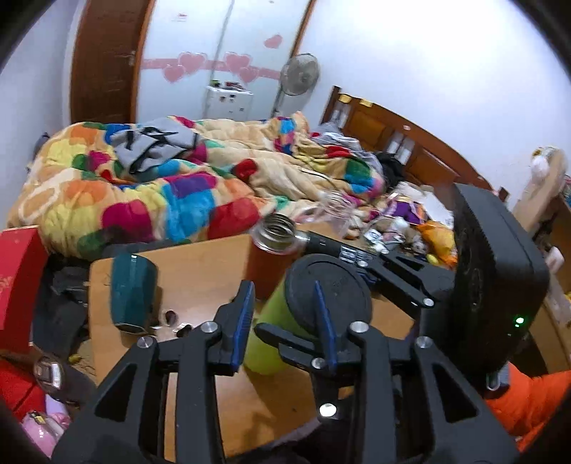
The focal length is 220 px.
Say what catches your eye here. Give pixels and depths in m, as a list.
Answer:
- wooden table (200, 264): 0.346 m
- green cup (271, 321): 0.134 m

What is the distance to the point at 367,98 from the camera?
133.4cm

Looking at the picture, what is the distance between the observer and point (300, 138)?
0.966 meters

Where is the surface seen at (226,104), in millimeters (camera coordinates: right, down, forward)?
(-478, -1021, 1510)

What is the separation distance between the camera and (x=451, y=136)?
0.916 meters

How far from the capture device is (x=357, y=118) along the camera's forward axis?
142.7 centimetres

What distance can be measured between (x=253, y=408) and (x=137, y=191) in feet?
1.749

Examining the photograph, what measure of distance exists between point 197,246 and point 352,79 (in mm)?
1729

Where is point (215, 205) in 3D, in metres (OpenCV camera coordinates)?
(-0.187, -0.068, 0.560)

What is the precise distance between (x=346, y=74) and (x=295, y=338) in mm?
1925

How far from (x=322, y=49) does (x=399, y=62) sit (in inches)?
33.85

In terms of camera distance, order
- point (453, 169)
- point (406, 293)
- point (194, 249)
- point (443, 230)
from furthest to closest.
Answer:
1. point (453, 169)
2. point (443, 230)
3. point (194, 249)
4. point (406, 293)

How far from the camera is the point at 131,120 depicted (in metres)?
1.465

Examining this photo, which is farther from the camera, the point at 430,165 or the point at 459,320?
the point at 430,165

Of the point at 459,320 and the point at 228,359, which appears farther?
the point at 459,320

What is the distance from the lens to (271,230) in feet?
0.848

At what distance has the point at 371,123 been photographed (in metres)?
1.342

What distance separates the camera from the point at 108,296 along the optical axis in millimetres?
239
